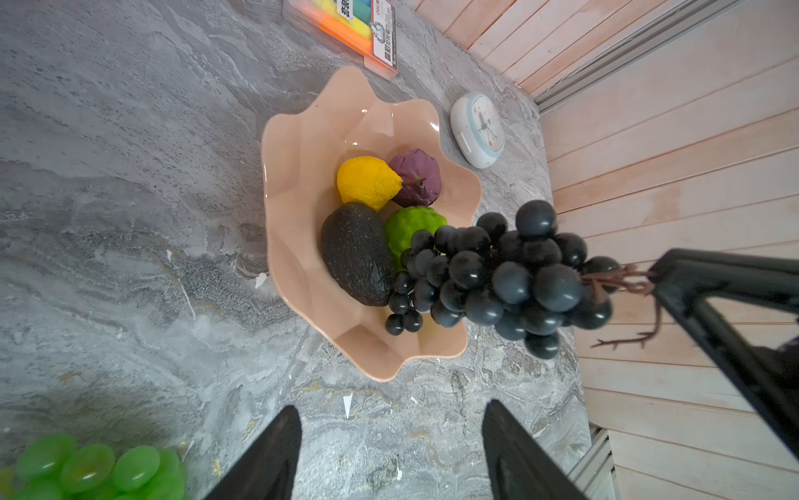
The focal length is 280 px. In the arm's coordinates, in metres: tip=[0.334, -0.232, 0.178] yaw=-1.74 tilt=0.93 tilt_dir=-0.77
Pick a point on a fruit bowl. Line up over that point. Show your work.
Fruit bowl: pixel (351, 126)
Where the gripper would land: (262, 372)
Offset right in the picture ≈ 0.046 m
Offset up in the picture ≈ 0.207 m
Picture right, in the arm's axes = (cos(yaw), sin(yaw)) = (cos(-1.74), sin(-1.74)) = (-0.168, -0.986)
Picture up, in the arm's axes = (-sin(yaw), cos(yaw)) = (0.986, -0.168)
Move = offset right × picture right + offset up × picture up = 0.046 × (-0.168, -0.986) + 0.207 × (0.986, -0.168) = (0.196, -0.080) m
Goal = tip + move = (0.334, -0.232) + (0.196, -0.080) = (0.530, -0.312) m
Length of the move = √(0.196² + (-0.080)²) = 0.212 m
Lined up already (within 0.02 m)? 0.212 ≥ 0.02, so no
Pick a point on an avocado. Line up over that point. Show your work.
Avocado: pixel (356, 256)
Where the gripper would land: (262, 372)
Offset right in the picture ≈ 0.048 m
Offset up in the picture ≈ 0.083 m
Picture right, in the arm's axes = (cos(yaw), sin(yaw)) = (cos(-1.74), sin(-1.74)) = (-0.168, -0.986)
Picture up, in the arm's axes = (-sin(yaw), cos(yaw)) = (0.986, -0.168)
Move = offset right × picture right + offset up × picture up = 0.048 × (-0.168, -0.986) + 0.083 × (0.986, -0.168) = (0.074, -0.061) m
Goal = tip + move = (0.334, -0.232) + (0.074, -0.061) = (0.408, -0.293) m
Length of the move = √(0.074² + (-0.061)²) = 0.096 m
Lined up already (within 0.02 m)? 0.096 ≥ 0.02, so no
